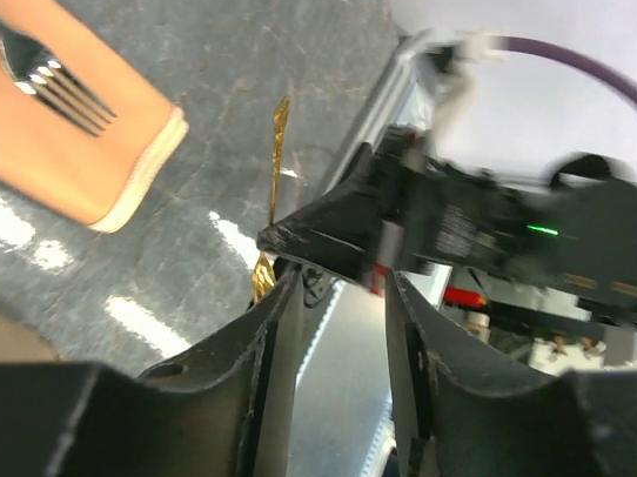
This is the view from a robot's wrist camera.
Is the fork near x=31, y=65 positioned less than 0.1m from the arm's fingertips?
no

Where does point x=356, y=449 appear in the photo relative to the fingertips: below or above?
below

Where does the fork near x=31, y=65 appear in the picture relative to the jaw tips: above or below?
above

